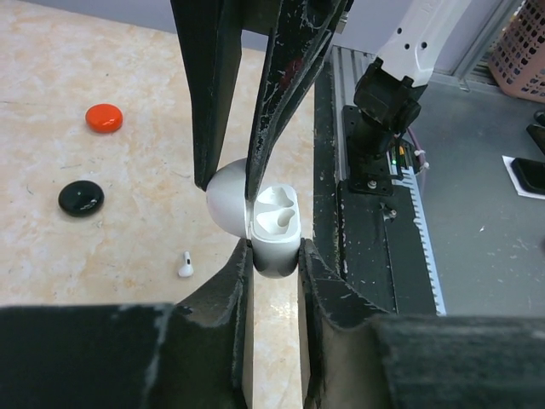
Estimate the true distance between the point at [263, 237] and the point at [205, 185]. Report lengths in cm. Leave out the unit.
=> 3.4
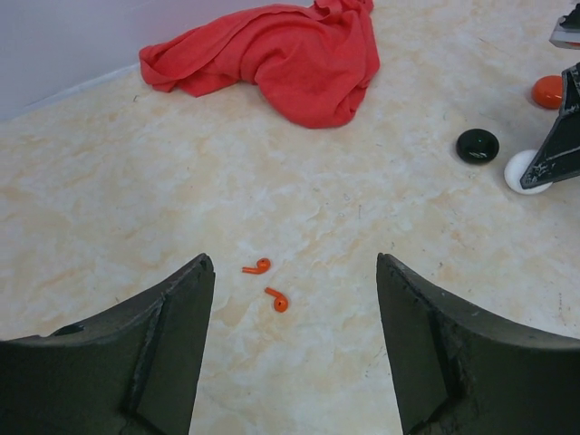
Estimate the true distance between the point at [337, 227] and the point at [261, 363]. Report lengths in cm. Leave out the unit.
=> 16.9
